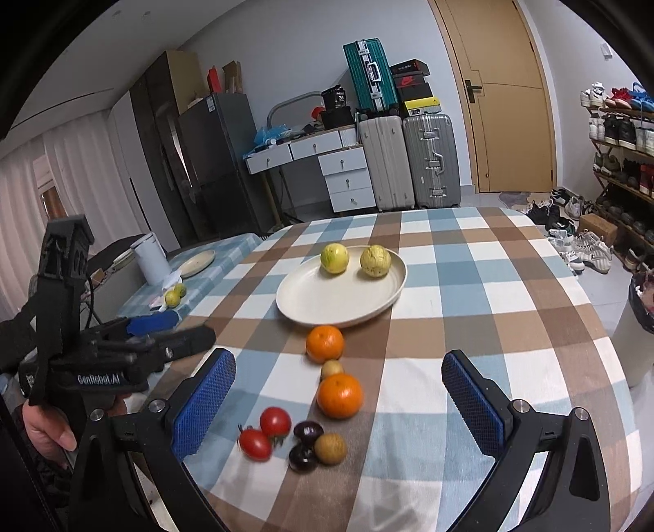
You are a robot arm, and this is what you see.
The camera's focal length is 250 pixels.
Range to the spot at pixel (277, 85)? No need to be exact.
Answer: 175cm
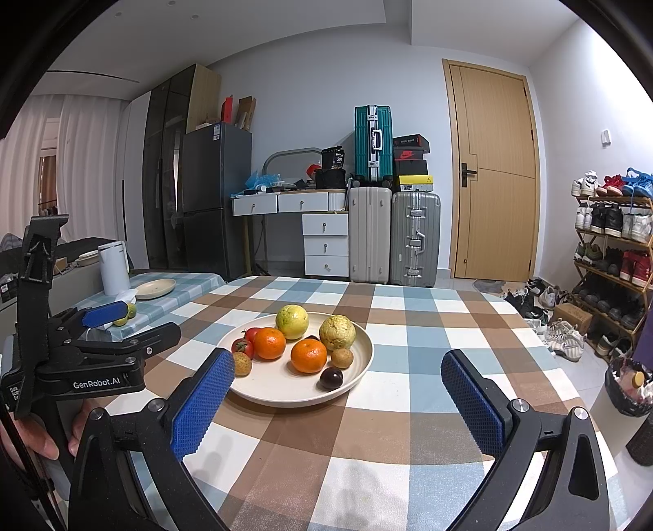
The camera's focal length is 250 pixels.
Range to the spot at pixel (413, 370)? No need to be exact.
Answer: 28cm
